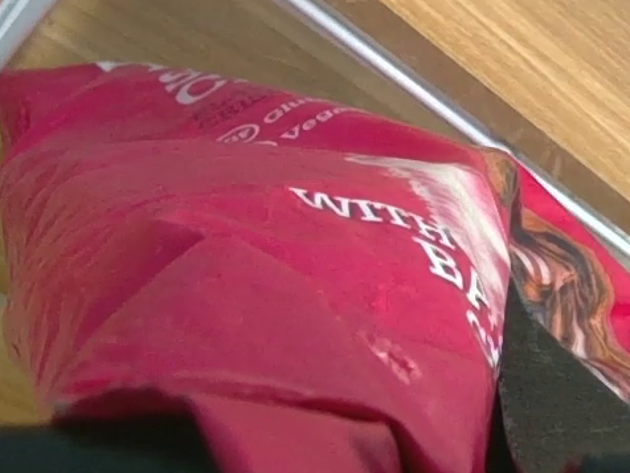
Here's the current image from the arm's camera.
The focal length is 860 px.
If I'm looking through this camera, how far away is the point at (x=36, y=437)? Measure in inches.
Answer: 1.5 inches
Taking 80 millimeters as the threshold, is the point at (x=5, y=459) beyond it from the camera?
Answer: no
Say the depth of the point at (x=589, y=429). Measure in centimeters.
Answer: 7.7 centimeters
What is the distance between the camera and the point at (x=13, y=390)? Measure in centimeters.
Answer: 52.2 centimeters
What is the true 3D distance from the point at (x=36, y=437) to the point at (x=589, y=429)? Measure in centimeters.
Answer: 5.5 centimeters
